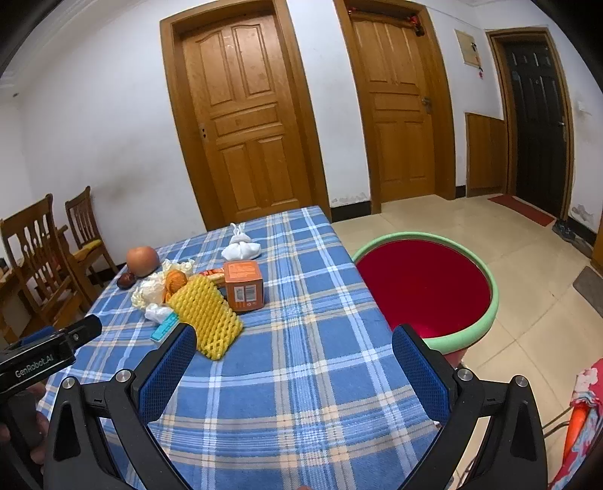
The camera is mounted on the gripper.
Prompt: Determine whether the orange box at column 244, row 279 is narrower than 4 in. Reply YES or NO.
Response: YES

Prompt: Estimate the camera's range to the orange box at column 244, row 279. A rough figure will do.
Response: 10 in

Prompt: depth of the white tied bag at column 241, row 249
A rough figure will do.
Response: 15 in

